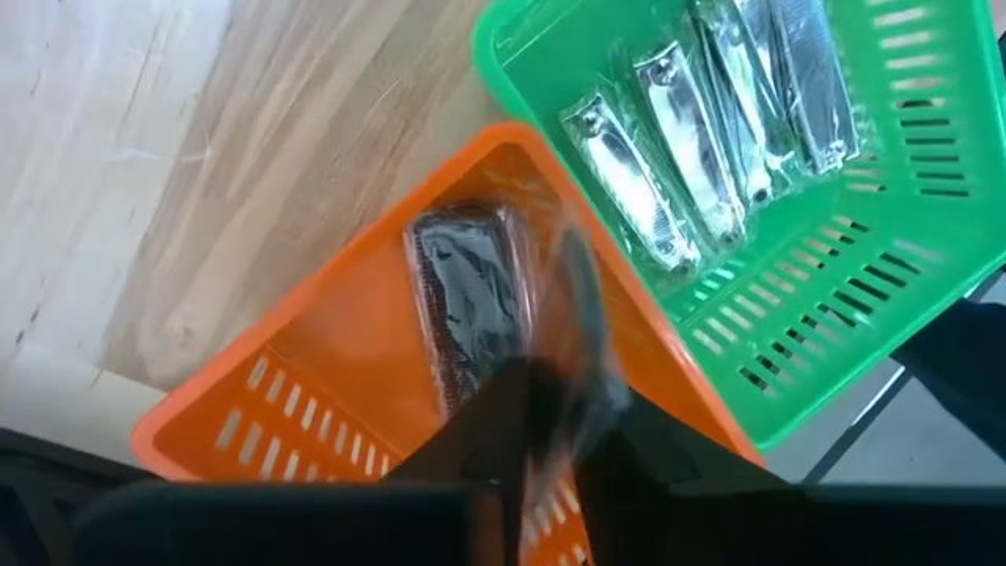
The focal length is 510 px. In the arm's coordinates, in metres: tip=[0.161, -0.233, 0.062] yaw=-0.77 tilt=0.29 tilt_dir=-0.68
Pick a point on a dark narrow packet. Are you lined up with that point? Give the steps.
Dark narrow packet: at (469, 302)
Going straight down, the gripper lands at: (496, 304)
Gap right in the image ≈ -0.007 m
Gap up in the image ≈ 0.000 m
Image right, in the arm's axes = (cos(yaw), sin(yaw)) = (cos(-0.77), sin(-0.77)) = (0.718, -0.696)
Image up, in the arm's axes = (-sin(yaw), cos(yaw)) = (0.696, 0.718)
Move = gap right × image right + gap up × image up = -0.007 × (0.718, -0.696) + 0.000 × (0.696, 0.718) = (-0.005, 0.005) m
Target = tip + move = (0.161, -0.233) + (-0.005, 0.005) = (0.156, -0.228) m
Length of the move = √((-0.005)² + 0.005²) = 0.007 m
Lined up (within 0.02 m)? 0.007 < 0.02, so yes
